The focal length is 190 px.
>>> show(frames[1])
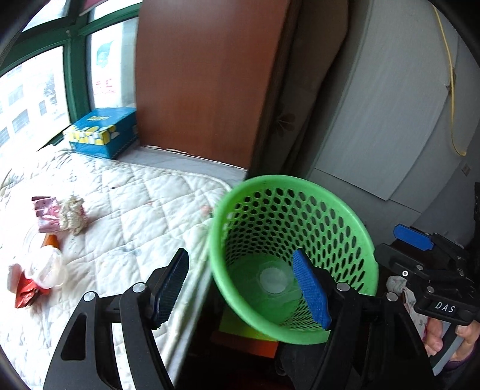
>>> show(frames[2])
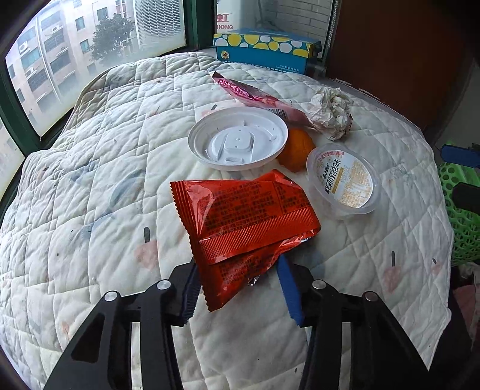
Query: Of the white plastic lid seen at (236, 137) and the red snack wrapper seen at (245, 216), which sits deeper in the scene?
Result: white plastic lid
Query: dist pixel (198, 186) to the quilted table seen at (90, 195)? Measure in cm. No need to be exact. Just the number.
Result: 15
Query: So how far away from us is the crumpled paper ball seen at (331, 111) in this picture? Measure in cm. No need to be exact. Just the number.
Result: 17
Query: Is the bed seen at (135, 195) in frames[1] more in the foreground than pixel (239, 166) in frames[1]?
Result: yes
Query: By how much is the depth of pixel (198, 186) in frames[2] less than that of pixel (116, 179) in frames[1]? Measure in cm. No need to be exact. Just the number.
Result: 22
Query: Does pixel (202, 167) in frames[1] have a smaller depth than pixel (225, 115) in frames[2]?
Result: no
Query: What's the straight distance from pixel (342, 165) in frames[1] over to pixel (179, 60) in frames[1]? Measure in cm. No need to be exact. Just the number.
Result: 57
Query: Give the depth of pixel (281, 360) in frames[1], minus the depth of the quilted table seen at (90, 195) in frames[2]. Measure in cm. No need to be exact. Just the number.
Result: 18
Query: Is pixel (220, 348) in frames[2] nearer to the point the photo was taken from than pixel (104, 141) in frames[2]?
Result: yes
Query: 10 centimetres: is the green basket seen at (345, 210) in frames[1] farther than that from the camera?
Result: yes
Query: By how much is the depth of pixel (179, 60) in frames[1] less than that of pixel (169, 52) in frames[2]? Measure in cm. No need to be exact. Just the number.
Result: 16
